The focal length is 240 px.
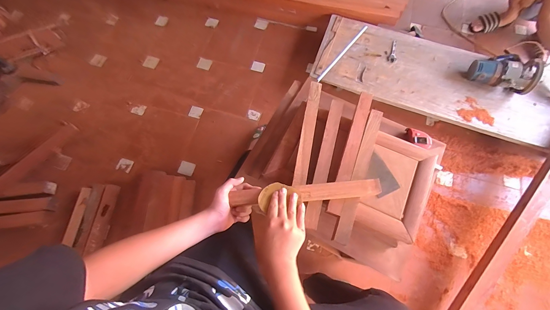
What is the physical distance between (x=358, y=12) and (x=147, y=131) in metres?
1.332

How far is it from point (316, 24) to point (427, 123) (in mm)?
856

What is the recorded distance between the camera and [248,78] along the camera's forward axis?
1363 mm

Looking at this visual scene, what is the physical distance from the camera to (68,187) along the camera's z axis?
1.172 m

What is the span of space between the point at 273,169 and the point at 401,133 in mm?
395

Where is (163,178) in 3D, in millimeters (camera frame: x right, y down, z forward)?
(-521, 109, 1140)

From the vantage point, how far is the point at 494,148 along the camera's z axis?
4.028 ft

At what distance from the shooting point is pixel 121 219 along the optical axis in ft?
3.492

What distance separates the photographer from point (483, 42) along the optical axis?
1450 mm

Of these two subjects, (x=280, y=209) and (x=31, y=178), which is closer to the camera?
(x=280, y=209)

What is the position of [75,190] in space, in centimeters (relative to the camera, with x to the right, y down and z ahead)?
(-96.2, 17.0, 118.2)

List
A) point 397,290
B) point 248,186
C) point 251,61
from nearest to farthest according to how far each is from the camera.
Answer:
point 248,186 → point 397,290 → point 251,61

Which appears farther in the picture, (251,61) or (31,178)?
(251,61)

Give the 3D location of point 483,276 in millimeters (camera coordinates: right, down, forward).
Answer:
(783, 457, 919)

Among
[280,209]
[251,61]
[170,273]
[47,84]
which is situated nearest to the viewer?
[170,273]

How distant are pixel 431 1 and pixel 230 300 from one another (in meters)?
2.061

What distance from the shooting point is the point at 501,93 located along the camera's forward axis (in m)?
1.192

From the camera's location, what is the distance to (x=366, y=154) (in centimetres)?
59.1

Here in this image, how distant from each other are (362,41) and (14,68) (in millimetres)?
2064

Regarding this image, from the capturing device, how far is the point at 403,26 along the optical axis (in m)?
1.508

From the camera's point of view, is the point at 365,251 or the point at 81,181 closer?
the point at 365,251

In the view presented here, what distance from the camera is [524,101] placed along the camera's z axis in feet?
3.858

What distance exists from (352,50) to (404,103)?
1.277 feet
